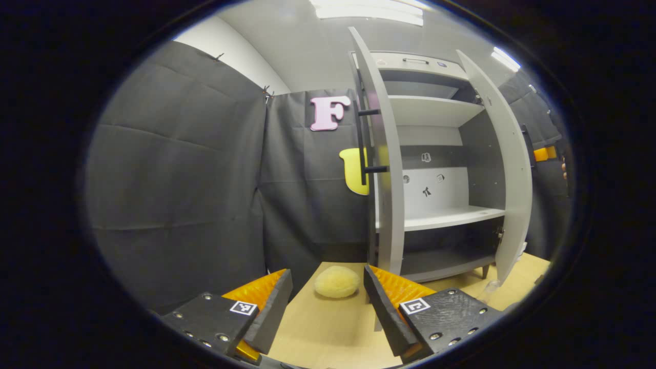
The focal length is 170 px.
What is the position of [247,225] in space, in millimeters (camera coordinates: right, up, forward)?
(-492, -272, 899)

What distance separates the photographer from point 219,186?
749 mm

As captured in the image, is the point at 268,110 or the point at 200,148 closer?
the point at 200,148

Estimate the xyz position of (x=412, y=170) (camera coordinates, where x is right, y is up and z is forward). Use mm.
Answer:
(405, 83, 703)

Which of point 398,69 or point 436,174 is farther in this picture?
point 436,174

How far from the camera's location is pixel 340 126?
3.300ft

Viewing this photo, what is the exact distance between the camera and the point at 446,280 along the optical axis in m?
0.46

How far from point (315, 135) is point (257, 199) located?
0.62 meters

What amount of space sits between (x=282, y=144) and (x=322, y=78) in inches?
84.71

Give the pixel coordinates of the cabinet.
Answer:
[441, 218]

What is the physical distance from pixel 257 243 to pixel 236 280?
0.33 meters

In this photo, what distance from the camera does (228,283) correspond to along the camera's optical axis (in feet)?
2.12

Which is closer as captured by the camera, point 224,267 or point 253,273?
point 224,267

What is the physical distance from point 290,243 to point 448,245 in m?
0.92

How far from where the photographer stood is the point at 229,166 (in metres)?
0.82

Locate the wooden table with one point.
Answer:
(328, 332)

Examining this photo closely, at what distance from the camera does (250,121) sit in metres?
0.98

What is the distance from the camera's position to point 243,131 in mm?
921

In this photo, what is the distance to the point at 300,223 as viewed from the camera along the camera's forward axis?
98.5cm
